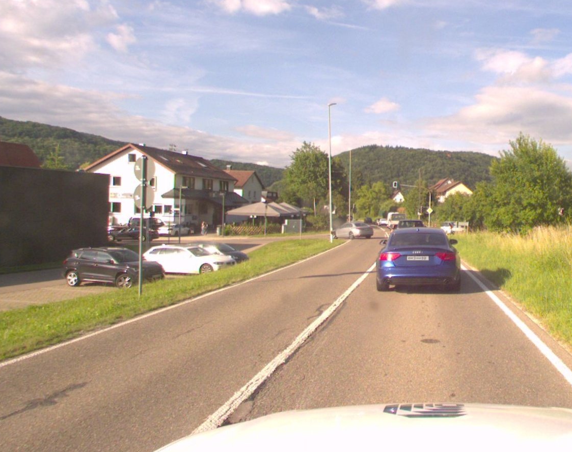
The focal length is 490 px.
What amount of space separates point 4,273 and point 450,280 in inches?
1025

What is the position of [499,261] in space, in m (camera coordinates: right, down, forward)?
(6.95, 1.18, 14.89)

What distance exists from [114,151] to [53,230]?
30064 millimetres

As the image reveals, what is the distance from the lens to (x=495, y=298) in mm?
8723

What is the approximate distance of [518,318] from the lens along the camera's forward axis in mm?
6852

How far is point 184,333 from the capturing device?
738 cm

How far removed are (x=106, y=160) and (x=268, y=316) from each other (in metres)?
60.1

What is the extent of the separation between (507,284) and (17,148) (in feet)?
294

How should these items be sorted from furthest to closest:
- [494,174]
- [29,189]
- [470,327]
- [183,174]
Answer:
[183,174]
[29,189]
[494,174]
[470,327]

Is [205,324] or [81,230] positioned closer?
[205,324]

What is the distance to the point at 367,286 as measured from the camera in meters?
11.3

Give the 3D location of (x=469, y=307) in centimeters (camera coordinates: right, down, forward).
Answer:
(322, 142, 812)

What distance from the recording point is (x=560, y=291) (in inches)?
310

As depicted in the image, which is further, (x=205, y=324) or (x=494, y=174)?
(x=494, y=174)

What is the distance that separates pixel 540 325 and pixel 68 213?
111 ft

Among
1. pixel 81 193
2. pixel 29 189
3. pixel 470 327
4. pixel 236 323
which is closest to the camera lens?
pixel 470 327

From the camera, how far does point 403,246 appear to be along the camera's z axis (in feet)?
31.7

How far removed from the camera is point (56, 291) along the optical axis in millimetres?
23092

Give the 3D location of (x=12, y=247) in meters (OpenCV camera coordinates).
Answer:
(-14.54, 1.14, 33.11)

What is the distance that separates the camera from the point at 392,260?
959cm

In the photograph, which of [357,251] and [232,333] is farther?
[357,251]

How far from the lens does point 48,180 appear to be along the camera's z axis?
34656 millimetres

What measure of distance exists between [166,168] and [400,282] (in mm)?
54748
